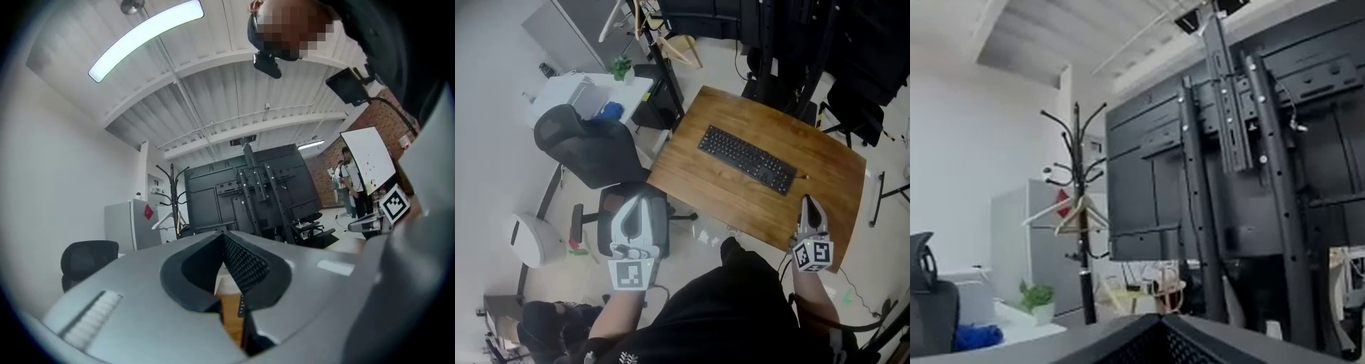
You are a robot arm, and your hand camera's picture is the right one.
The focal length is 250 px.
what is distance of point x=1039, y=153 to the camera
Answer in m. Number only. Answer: 2.333
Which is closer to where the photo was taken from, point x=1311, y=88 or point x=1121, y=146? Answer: point x=1311, y=88
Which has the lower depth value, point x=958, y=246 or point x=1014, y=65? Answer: point x=958, y=246
